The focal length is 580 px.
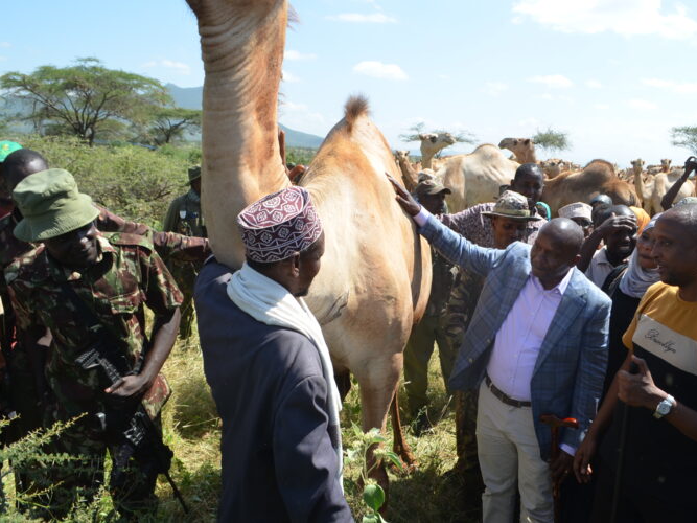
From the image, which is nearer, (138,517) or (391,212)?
(138,517)

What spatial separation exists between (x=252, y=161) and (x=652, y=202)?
17840 millimetres

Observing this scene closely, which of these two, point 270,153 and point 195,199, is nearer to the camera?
point 270,153

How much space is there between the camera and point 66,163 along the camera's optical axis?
35.0 feet

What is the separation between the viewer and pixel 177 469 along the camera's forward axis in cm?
427

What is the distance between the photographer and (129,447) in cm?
295

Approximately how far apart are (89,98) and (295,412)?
114 feet

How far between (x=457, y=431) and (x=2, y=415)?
2.81 meters

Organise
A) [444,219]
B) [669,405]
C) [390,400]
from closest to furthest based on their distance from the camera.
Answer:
[669,405] → [390,400] → [444,219]

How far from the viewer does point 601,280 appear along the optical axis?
398cm

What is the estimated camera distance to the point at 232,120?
247 cm

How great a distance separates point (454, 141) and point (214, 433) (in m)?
16.8

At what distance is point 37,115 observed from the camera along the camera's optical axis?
3144 cm

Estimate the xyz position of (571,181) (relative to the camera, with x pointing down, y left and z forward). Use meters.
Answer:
(-1.94, -5.40, 13.79)

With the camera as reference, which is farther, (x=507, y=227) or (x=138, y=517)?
(x=507, y=227)

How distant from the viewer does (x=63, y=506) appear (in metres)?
2.90

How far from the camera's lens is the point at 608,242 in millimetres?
3979

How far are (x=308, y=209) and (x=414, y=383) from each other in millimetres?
3730

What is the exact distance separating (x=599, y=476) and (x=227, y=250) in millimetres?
2140

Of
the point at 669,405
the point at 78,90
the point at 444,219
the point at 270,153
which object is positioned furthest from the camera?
the point at 78,90

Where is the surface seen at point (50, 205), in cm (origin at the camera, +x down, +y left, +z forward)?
(-25, 130, 256)

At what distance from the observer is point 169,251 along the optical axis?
3420 millimetres

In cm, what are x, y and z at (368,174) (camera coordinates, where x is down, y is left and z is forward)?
(-56, -13, 367)
